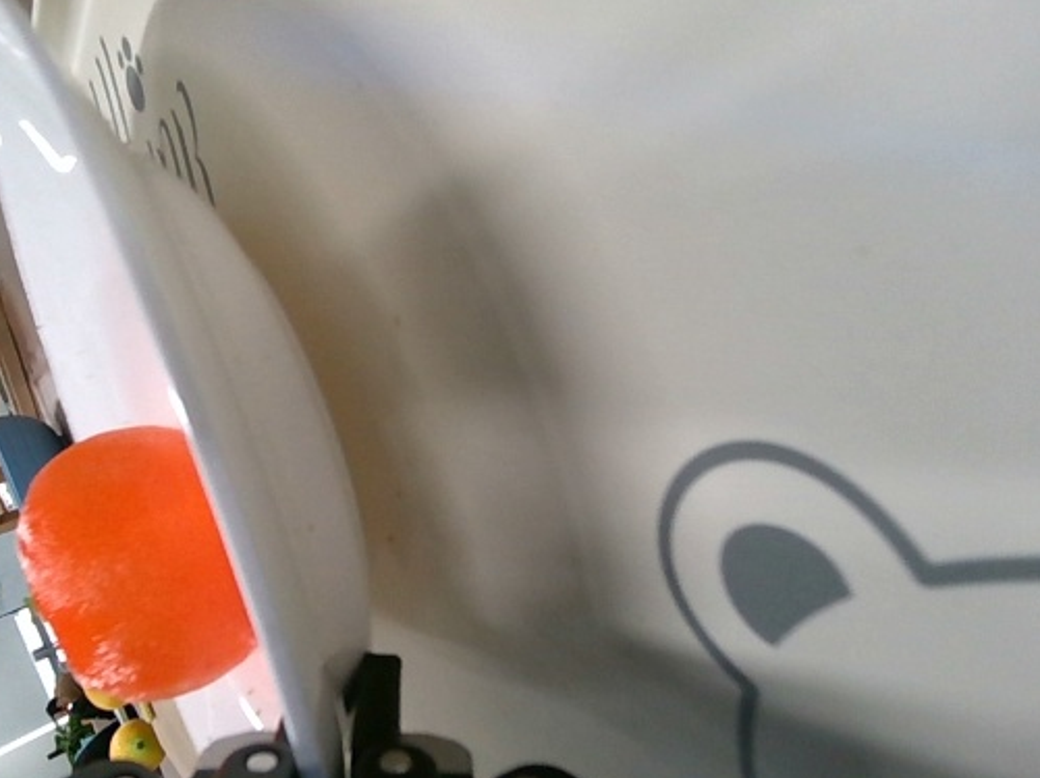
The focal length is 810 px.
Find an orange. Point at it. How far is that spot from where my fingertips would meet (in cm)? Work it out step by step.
Where the fingertips would meet: pixel (352, 704), depth ≈ 16.4 cm
Orange: pixel (131, 565), depth ≈ 18.1 cm
Forward = object depth − fingertip depth = 18.1 − 16.4 = 1.7 cm
Right of the fingertips ≈ -5.1 cm
Down from the fingertips ≈ -2.5 cm
Distance = √(forward² + right² + down²) = √(1.7² + (-5.1)² + (-2.5)²) = 5.9 cm
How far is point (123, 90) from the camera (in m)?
0.231
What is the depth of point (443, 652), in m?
0.175
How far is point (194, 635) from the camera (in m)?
0.186
